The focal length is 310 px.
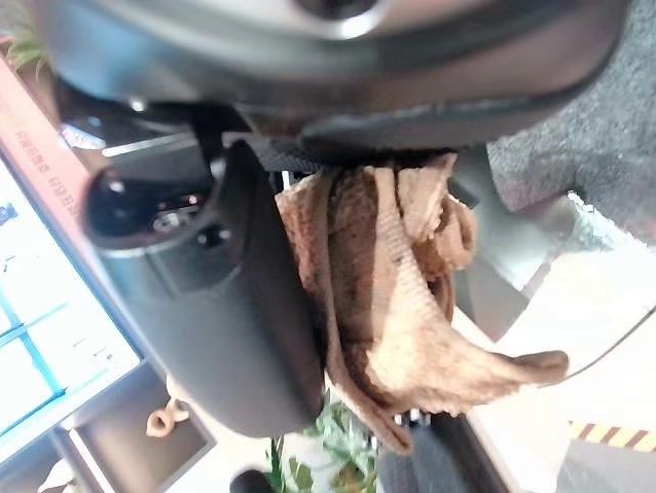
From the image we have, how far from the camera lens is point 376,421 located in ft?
0.297

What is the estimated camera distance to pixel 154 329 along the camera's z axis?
65 millimetres

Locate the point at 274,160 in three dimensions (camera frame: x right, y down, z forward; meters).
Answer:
(-0.013, -0.021, 0.076)

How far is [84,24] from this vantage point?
0.041 meters

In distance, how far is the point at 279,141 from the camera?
0.063m

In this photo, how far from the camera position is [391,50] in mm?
44

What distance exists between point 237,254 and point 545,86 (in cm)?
6.0

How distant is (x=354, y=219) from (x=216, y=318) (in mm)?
37

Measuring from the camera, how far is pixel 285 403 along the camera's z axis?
0.278 feet

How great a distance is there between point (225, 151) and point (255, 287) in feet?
0.088

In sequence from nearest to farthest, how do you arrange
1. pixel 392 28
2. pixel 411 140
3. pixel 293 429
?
pixel 392 28 → pixel 411 140 → pixel 293 429

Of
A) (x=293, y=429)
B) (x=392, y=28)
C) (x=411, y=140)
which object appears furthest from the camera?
(x=293, y=429)

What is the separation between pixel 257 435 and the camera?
95 mm

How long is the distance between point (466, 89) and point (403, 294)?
0.142 feet

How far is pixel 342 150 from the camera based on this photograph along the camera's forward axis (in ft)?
0.228

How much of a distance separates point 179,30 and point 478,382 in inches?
3.60

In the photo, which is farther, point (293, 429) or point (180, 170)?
point (293, 429)

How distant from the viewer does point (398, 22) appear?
0.137 feet

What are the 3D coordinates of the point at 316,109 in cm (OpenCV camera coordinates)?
(-0.2, -2.3, 5.3)

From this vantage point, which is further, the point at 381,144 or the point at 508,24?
the point at 381,144

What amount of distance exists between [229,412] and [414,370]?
5.3 centimetres

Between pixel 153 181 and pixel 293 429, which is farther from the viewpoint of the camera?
pixel 293 429

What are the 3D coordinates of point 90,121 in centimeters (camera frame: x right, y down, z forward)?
(-3.8, -2.0, 5.0)
